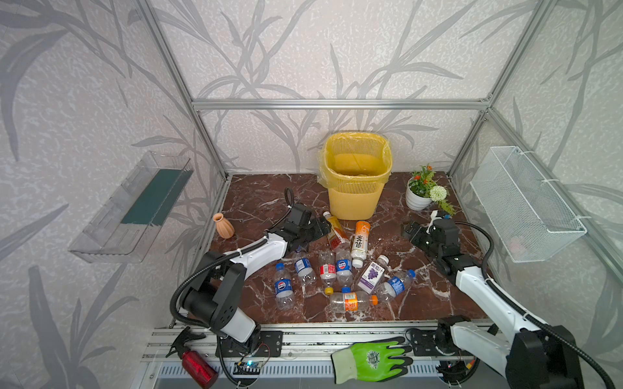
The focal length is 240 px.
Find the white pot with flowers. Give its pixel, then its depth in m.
(421, 190), 1.055 m
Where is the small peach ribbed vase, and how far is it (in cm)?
(224, 228), 93.7 cm
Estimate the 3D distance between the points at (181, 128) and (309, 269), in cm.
73.5
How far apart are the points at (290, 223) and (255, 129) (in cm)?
56.3
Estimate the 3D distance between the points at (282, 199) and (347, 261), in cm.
44.6
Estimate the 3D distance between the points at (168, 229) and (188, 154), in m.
0.315
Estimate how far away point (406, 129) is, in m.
1.078
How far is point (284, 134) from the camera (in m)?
1.094
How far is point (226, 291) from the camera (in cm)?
44.8
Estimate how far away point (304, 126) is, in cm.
106.4
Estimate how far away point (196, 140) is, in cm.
103.4
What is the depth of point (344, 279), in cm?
83.7
